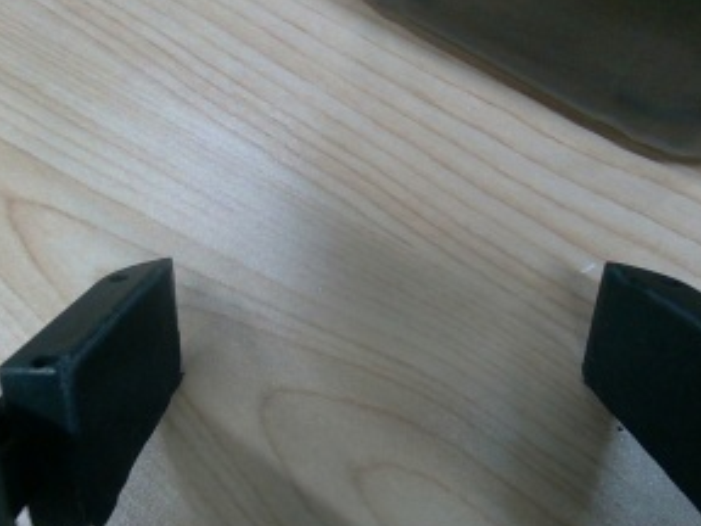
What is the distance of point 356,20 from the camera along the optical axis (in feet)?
0.49

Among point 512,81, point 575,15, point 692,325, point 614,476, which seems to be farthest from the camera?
point 512,81

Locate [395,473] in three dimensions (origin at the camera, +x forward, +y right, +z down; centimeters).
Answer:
(9.2, 0.8, 3.7)

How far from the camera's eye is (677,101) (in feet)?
0.38

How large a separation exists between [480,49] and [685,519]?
0.11 meters

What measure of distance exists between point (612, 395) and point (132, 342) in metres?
0.07

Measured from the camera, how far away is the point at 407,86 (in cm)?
13.7

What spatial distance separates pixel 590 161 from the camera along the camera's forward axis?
5.00 inches

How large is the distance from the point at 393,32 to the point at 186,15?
0.193ft

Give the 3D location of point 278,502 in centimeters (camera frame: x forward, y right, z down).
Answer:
(8.9, -1.2, 4.1)

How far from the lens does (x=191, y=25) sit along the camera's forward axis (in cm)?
14.7

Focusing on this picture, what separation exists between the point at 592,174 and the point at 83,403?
11.5cm

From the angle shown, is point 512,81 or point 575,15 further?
point 512,81

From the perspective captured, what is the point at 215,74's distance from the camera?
138mm

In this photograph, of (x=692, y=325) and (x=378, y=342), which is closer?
(x=692, y=325)

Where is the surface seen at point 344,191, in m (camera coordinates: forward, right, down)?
(0.121, -0.002, -0.016)

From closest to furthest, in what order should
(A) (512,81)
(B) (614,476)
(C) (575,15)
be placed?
(B) (614,476)
(C) (575,15)
(A) (512,81)

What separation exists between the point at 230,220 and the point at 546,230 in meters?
0.07

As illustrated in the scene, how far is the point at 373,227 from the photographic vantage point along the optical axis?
116mm

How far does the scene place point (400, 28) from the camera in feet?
0.49

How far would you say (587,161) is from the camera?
0.13 metres

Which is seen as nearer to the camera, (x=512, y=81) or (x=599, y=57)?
(x=599, y=57)

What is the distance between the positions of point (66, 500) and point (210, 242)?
0.06m
